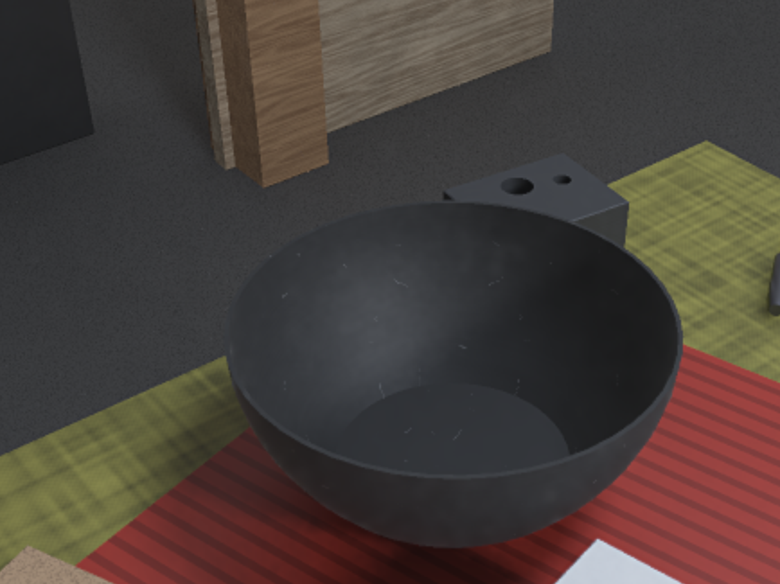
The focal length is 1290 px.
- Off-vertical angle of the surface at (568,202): 90°
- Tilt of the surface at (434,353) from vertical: 41°
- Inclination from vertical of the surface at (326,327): 30°
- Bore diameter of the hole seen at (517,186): 14 mm
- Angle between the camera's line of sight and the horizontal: 35°
